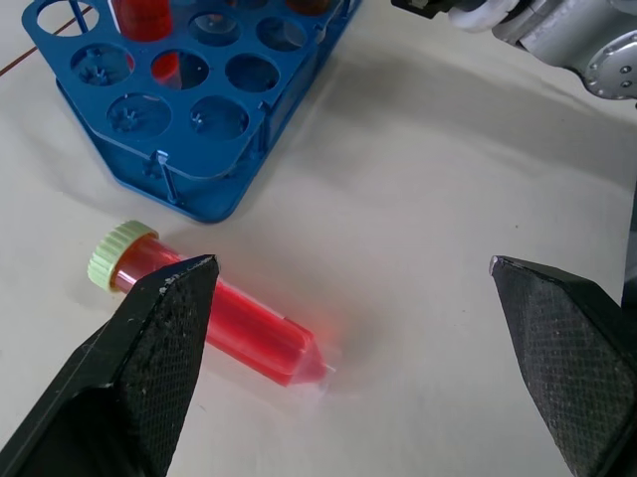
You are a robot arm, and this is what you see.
Q1. How far from the camera would you say the spot at (361, 363) is? (in metres)
A1. 0.192 metres.

Q2. How far from the camera would you say the spot at (169, 348) is? (in metres)
A2. 0.072 metres.

Q3. How far from the camera would you say the spot at (292, 105) is? (in metres)
A3. 0.242 metres.

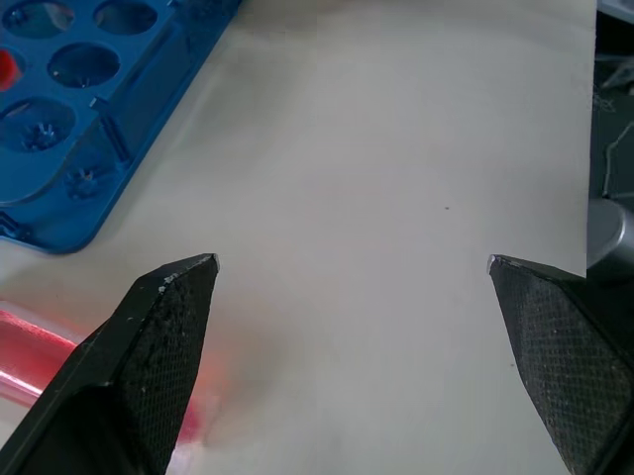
Q4. How far from the camera would you say the spot at (373, 313) is? (in metres)
A4. 0.174 metres.

Q5. How far from the camera would you say the spot at (242, 176) is? (in metres)
A5. 0.198 metres.

Q6. How far from the camera would you say the spot at (619, 209) is? (in metres)
A6. 0.342 metres.

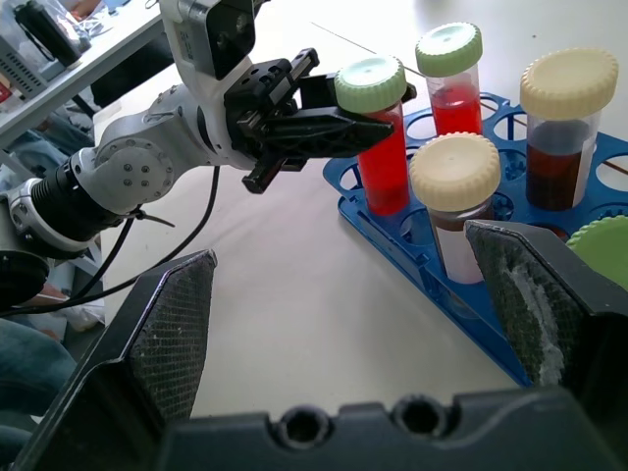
Q7. How far from the camera would you say the spot at (129, 336) is? (in metres)
A7. 0.063 metres.

Q8. How far from the camera would you say the spot at (185, 72) is? (in metres)
A8. 0.209 metres.

Q9. How far from the camera would you say the spot at (445, 110) is? (in metres)
A9. 0.224 metres.

